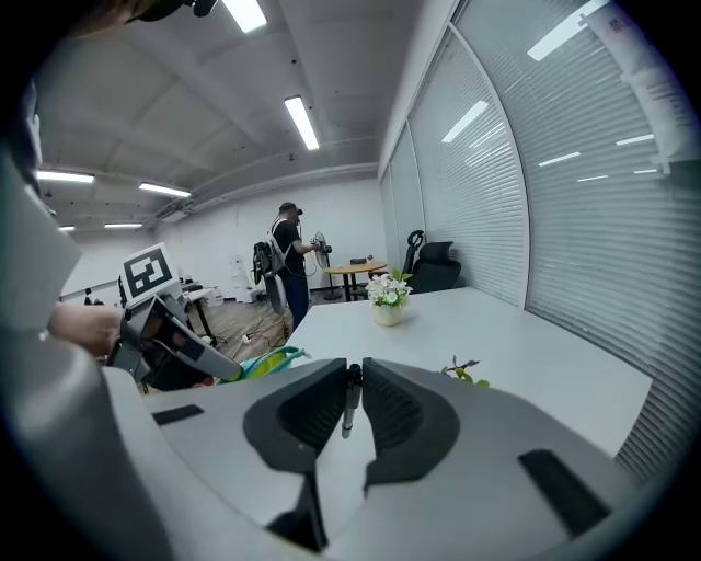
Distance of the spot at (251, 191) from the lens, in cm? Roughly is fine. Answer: roughly 336 cm
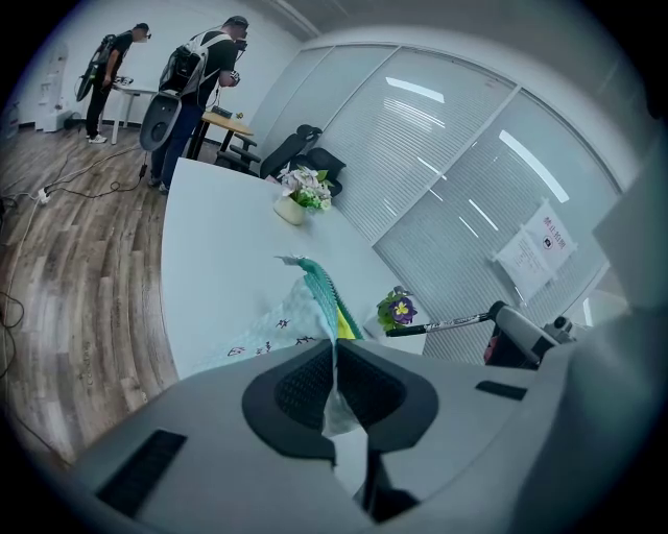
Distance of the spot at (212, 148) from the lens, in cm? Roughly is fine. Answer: roughly 202 cm
